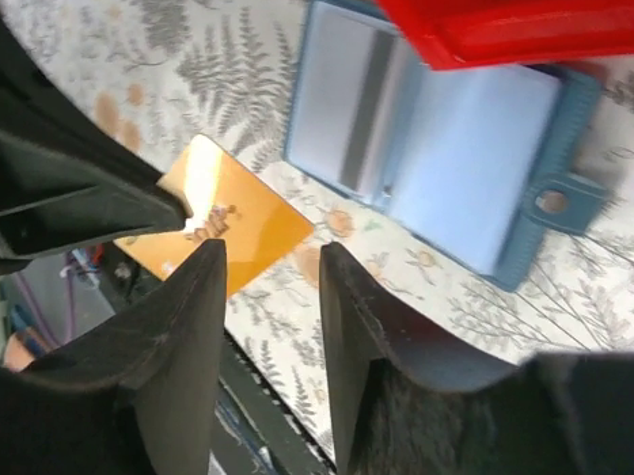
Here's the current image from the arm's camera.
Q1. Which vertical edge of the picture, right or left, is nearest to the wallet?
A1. right

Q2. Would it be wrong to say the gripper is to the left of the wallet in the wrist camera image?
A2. no

